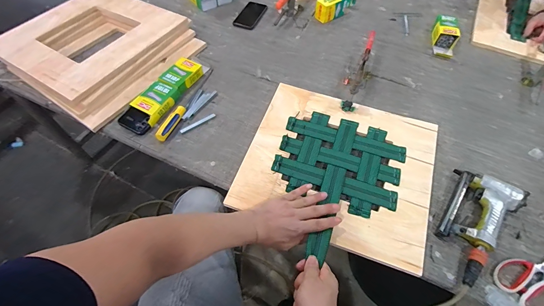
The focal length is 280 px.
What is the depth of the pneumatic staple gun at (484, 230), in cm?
58.7
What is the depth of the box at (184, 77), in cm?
84.0
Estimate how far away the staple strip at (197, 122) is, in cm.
74.9
